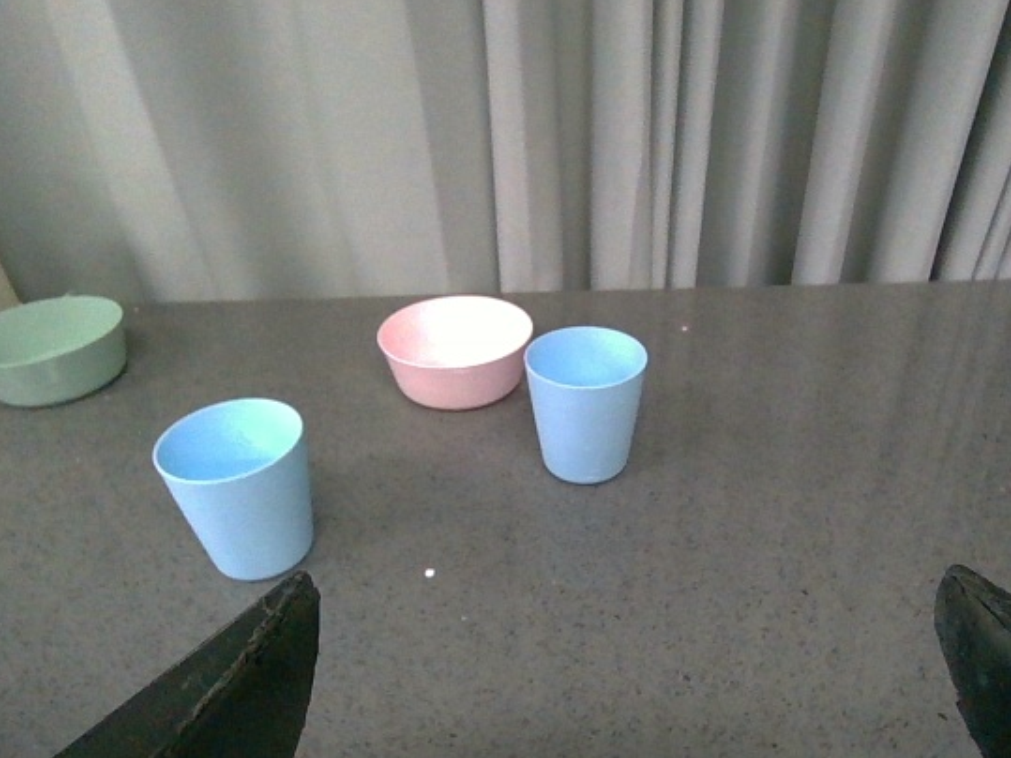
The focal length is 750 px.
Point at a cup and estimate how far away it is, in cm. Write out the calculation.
Pixel: (244, 533)
Opposite edges: (207, 407), (297, 561)
Apparent size = √((297 − 207)² + (561 − 407)²) = 178 px
Physical size ≈ 10.1 cm
Distance from the camera = focal length × physical size / apparent size = 750 × 10.1 / 178 = 42.6 cm
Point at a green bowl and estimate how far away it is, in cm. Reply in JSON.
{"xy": [27, 355], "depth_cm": 61.6}
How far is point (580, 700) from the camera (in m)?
0.353
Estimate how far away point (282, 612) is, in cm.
8.7
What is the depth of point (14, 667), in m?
0.372
